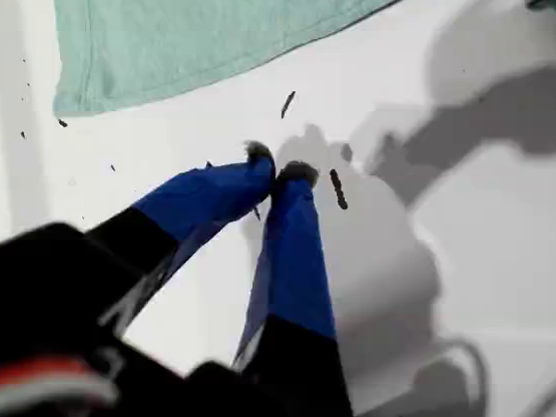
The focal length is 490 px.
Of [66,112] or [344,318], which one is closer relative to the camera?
[344,318]

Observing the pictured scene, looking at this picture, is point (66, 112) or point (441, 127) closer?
point (441, 127)

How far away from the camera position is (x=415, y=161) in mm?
154

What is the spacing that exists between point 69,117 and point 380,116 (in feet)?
0.541

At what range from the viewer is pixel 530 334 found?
0.139 meters

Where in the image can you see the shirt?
(236,18)

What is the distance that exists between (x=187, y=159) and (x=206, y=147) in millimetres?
12

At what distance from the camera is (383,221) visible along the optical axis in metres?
0.161

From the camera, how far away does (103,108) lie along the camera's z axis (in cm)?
23.6

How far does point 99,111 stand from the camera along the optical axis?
237 millimetres

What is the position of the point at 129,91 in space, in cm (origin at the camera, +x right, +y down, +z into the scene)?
(-6.8, -5.4, 22.6)

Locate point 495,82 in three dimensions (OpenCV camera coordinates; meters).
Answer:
(0.061, -0.036, 0.140)

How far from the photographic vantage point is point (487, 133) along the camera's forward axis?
143 mm

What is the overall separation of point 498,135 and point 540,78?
0.059 ft

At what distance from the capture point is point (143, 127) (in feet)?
0.728

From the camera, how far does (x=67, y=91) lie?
0.248 metres
